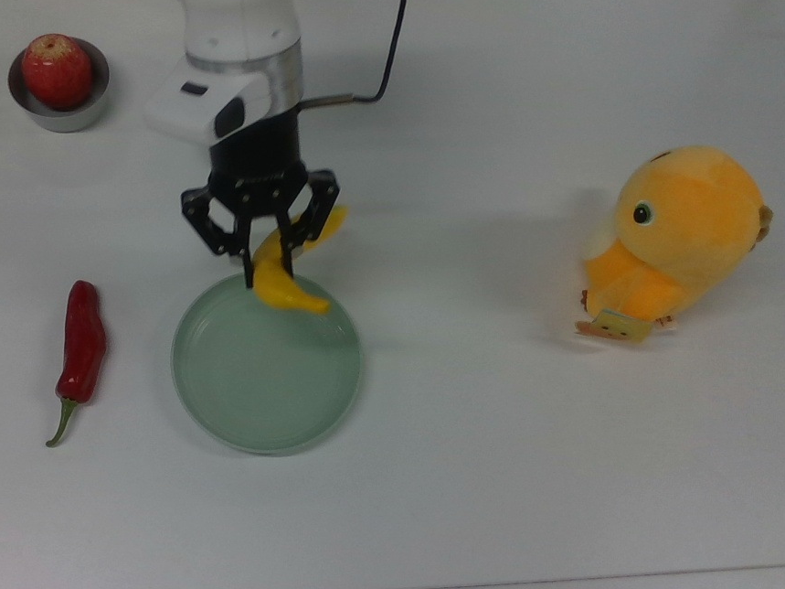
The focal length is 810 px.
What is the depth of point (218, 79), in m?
0.578
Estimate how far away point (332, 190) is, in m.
0.683
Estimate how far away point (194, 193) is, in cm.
68.4
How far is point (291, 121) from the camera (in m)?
0.630
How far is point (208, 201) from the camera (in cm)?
68.4
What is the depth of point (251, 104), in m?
0.584
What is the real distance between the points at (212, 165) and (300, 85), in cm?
9.9
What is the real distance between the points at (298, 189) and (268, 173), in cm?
5.1
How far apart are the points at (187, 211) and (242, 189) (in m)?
0.050
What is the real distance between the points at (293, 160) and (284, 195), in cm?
3.6
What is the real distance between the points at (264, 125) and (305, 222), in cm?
12.5
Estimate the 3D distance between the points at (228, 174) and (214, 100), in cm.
8.8
